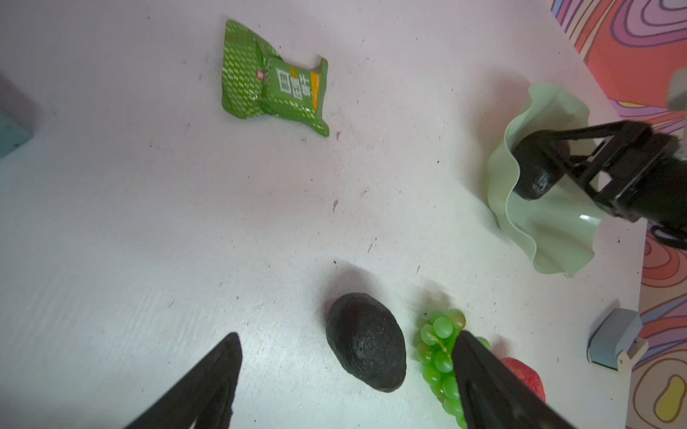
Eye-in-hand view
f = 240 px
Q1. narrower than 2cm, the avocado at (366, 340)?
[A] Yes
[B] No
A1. B

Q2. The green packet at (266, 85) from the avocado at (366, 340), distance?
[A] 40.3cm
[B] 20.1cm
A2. B

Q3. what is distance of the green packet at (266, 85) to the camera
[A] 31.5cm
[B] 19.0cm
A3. B

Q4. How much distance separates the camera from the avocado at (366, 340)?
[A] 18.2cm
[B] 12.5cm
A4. A

